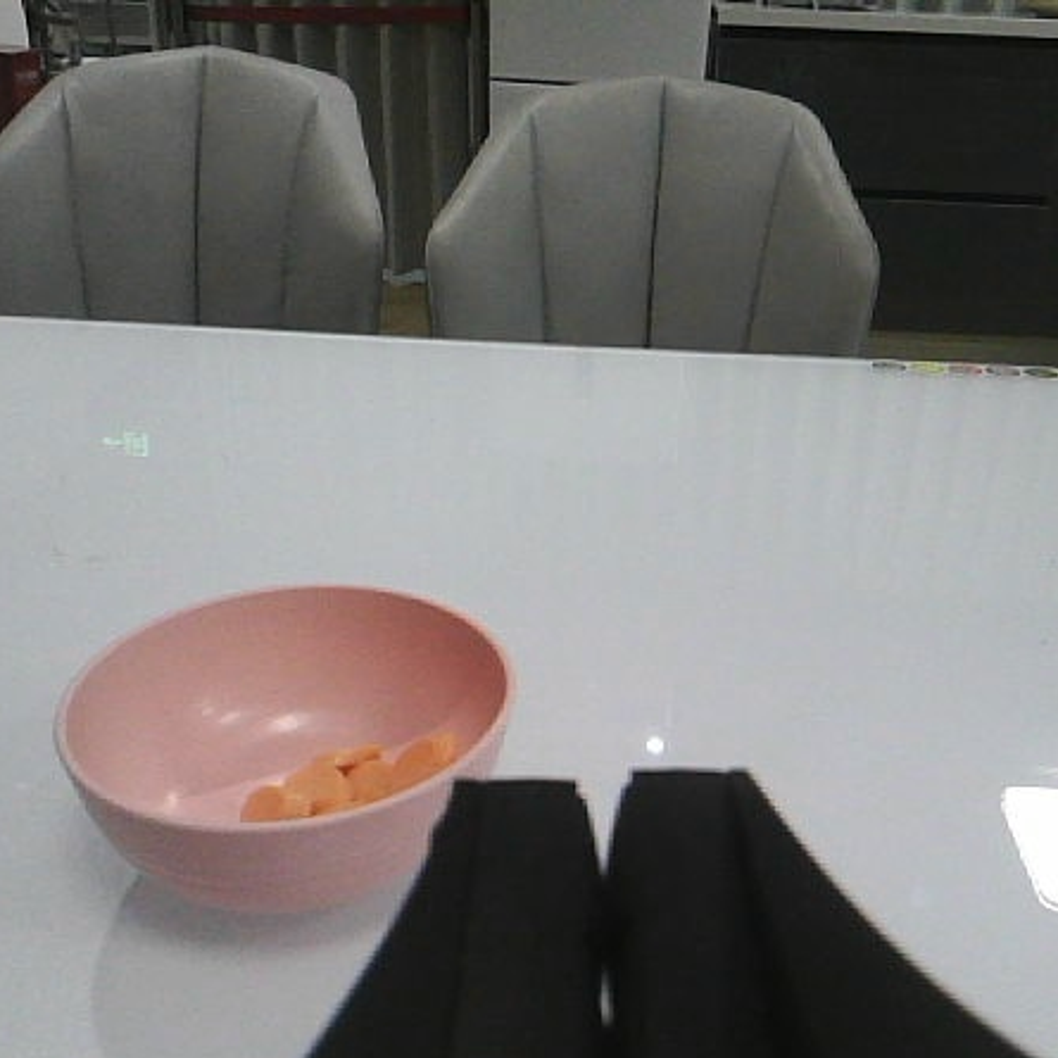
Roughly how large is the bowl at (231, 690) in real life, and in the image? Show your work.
Physical span ~ 12.9 cm
Edges: (91, 812), (511, 672)
Span in pixels = sqrt((511 - 91)**2 + (812 - 672)**2) = 443 px
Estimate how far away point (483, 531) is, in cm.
60.2
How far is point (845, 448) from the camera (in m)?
0.73
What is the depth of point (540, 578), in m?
0.56
